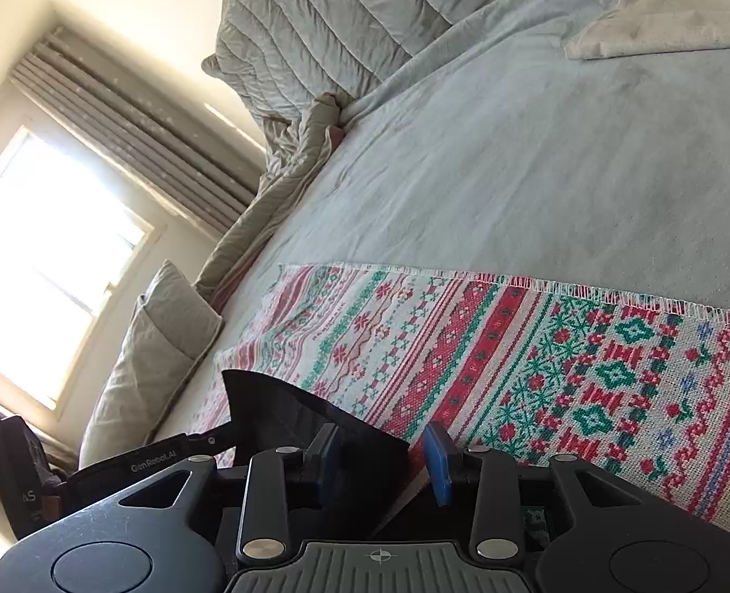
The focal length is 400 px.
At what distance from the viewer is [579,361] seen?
0.423 ft

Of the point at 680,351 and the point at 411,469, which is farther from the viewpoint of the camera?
the point at 411,469

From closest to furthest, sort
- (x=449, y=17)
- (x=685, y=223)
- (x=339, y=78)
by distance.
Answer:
(x=685, y=223) → (x=449, y=17) → (x=339, y=78)

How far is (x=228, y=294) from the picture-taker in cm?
89.6

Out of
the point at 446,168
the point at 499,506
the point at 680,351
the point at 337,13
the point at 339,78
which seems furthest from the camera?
the point at 339,78

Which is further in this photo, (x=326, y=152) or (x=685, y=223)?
(x=326, y=152)

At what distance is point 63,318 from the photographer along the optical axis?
193.5cm

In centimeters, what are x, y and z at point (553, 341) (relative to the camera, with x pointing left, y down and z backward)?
(-7.5, 1.7, -14.4)

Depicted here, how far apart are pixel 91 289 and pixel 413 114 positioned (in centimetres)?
226.2

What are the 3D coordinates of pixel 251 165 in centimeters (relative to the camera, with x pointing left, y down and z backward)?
(66.0, -77.0, -216.0)

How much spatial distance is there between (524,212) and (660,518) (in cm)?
18.8

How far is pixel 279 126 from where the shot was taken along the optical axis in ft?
4.091

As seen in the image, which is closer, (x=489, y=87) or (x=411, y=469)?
(x=411, y=469)

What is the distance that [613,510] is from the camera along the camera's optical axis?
5.6 cm

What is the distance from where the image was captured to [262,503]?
6.6cm

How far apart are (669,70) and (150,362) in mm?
880

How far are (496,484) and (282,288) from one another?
46.2 cm

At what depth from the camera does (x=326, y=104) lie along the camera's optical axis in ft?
3.181

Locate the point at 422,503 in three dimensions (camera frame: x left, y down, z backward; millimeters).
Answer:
(-20, 72, -125)

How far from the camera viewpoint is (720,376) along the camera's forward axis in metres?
0.080

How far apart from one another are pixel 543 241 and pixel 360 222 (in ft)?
0.876

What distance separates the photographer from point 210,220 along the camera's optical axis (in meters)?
2.095

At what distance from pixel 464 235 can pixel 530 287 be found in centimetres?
8.4
